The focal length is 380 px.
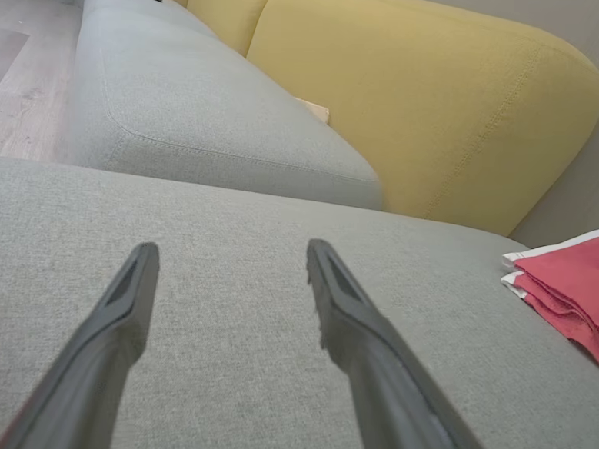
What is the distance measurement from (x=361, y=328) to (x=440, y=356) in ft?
0.734

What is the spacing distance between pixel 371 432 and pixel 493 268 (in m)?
0.456

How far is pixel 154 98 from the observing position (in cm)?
56.9

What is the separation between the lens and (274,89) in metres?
0.983

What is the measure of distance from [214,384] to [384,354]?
0.128 meters

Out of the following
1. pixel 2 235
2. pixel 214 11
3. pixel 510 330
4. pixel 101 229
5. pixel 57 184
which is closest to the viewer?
pixel 2 235

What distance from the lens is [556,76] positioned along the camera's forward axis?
696 millimetres

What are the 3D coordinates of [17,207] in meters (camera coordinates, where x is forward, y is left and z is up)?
(0.217, 0.184, 0.011)

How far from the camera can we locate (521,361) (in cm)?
31.8

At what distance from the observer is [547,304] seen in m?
0.423

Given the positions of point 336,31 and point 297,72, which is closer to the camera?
point 336,31

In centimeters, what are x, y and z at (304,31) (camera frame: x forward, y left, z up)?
(119.3, -1.6, 60.7)

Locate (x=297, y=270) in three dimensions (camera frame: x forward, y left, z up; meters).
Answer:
(0.288, 0.002, -0.035)

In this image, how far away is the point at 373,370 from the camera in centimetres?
7.2

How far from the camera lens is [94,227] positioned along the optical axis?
0.232m

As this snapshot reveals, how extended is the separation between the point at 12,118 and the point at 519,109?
126.4cm

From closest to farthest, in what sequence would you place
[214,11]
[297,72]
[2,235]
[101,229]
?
[2,235], [101,229], [297,72], [214,11]

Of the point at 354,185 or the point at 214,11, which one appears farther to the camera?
the point at 214,11

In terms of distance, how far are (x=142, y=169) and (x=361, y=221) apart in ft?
0.998

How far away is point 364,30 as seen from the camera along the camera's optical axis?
38.03 inches

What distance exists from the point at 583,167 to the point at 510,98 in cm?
29.6

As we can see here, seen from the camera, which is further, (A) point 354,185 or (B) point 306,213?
(A) point 354,185

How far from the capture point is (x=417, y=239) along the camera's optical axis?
1.509 ft
